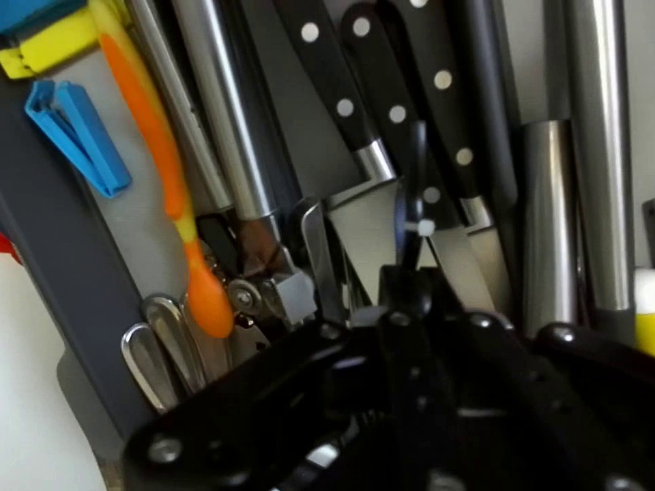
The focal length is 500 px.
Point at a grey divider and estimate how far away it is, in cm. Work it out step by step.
Location: (44, 202)
Endpoints: (7, 227), (86, 192)
Apparent size = √((86 − 7)² + (227 − 192)²) = 86 px
True size ≈ 4.3 cm
Distance from the camera = focal length × true size / apparent size = 500 × 4.3 / 86 = 25.0 cm
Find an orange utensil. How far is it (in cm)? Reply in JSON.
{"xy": [207, 297], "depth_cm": 23.4}
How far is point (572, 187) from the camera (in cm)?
20.7
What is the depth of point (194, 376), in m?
0.279
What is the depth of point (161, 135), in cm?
21.4
